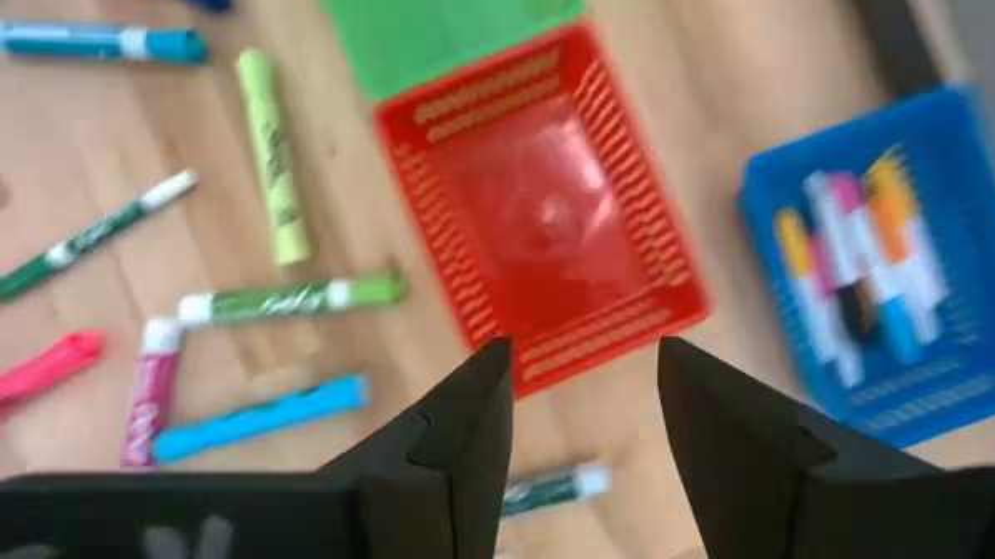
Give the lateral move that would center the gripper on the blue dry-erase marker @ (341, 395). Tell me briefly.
Maybe 4.5 in left.
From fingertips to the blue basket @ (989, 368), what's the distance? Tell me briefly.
The gap is 10.9 in.
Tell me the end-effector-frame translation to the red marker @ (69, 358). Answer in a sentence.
The gripper should go 10.5 in left, 3.8 in down and 6.3 in forward.
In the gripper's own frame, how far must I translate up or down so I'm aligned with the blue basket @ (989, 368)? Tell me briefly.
You'd move 3.5 in down.
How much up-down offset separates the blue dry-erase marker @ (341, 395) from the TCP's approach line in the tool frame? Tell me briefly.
Shift 4.5 in down to line up.
